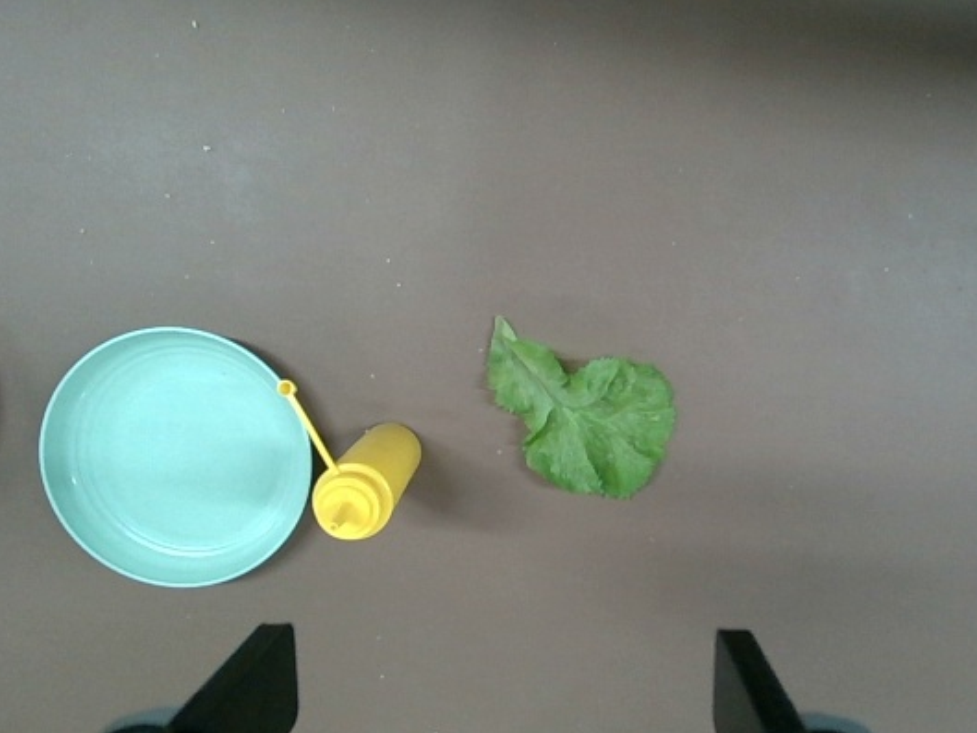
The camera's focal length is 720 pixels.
If you cut the photo vertically between the green lettuce leaf and the yellow squeeze bottle at (359,488), would the yellow squeeze bottle at (359,488) be on the right-hand piece?
no
Dragging a cursor across the photo from the left edge to the right edge, which would it pass first, the green lettuce leaf or the yellow squeeze bottle at (359,488)?
the yellow squeeze bottle
